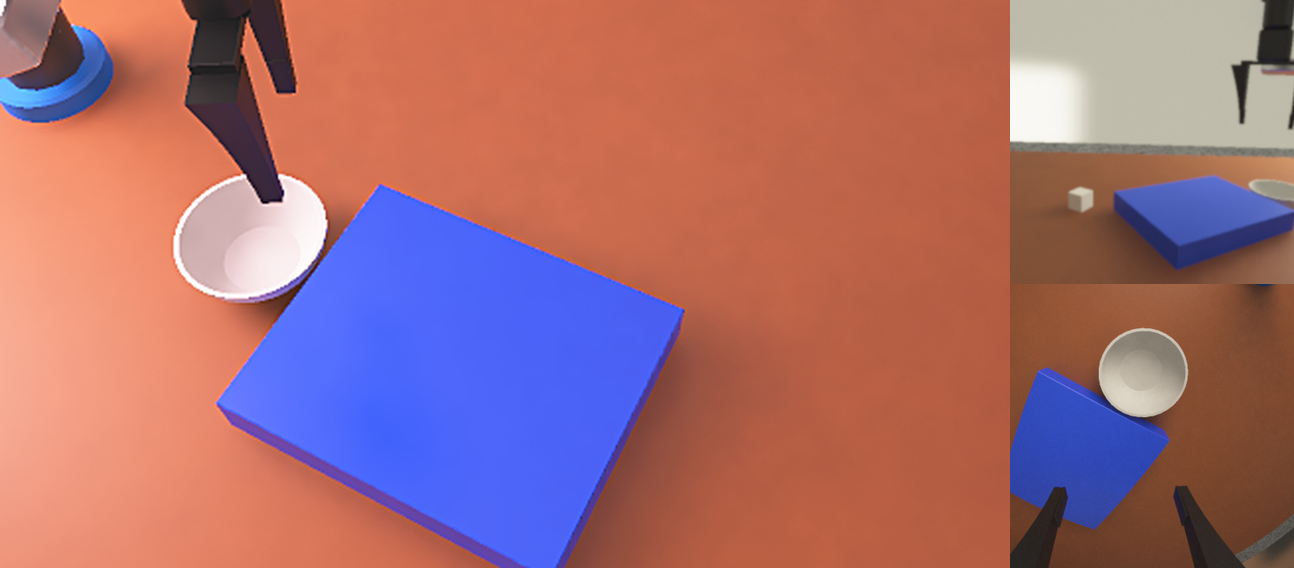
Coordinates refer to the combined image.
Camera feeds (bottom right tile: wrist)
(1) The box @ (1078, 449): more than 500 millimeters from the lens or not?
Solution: No.
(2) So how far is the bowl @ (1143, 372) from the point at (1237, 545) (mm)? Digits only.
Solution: 630
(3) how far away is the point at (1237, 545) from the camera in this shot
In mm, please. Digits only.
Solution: 511
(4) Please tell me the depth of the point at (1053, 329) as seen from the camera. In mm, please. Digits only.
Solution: 186
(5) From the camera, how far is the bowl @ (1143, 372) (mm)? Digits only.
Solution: 226
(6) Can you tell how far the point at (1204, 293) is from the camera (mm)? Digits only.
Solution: 199
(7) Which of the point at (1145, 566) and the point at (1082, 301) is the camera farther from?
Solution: point at (1145, 566)
